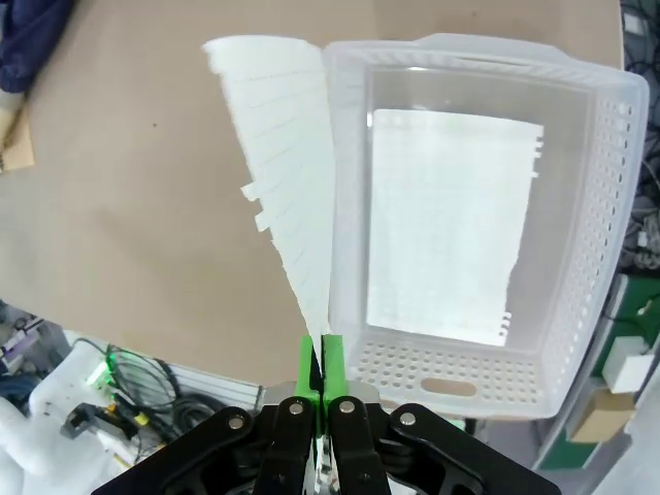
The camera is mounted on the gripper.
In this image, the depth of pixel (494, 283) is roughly 320 mm.
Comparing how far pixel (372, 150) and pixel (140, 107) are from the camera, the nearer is pixel (372, 150).
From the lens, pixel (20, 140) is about 435 mm away.
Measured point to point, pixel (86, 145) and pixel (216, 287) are 255 mm apart.
